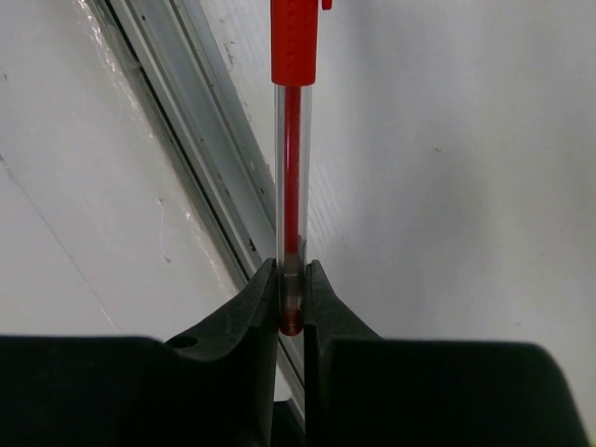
- How far does the camera sit from the spot at pixel (x=569, y=322)? Round it.
- 27 cm
- How far does the camera sit from the spot at pixel (x=16, y=182)? Round it.
- 34 cm
- How far does the camera sit from the spot at pixel (x=237, y=55)? Round it.
- 24 cm
- How far does the camera sit from the spot at pixel (x=104, y=147)? Round it.
- 29 cm
- How far does the camera sit from the spot at pixel (x=504, y=157)? Round it.
- 23 cm
- How far does the camera sit from the spot at pixel (x=448, y=206)? Round it.
- 26 cm
- Where along the depth axis is the spot at pixel (x=328, y=157), counting from the camera? Round it.
- 26 cm
